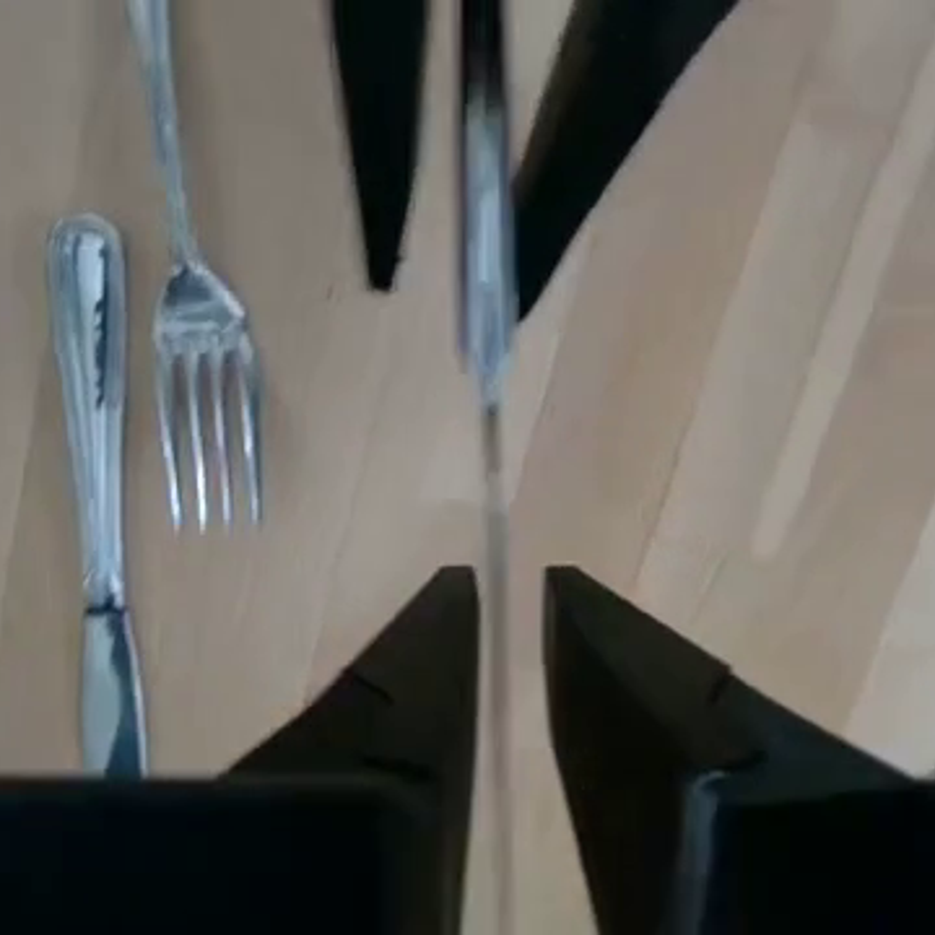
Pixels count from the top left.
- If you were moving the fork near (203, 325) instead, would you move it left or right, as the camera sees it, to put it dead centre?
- Right.
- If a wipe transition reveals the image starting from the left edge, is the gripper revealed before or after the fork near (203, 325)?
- After.
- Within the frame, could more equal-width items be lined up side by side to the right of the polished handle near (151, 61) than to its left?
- Yes.
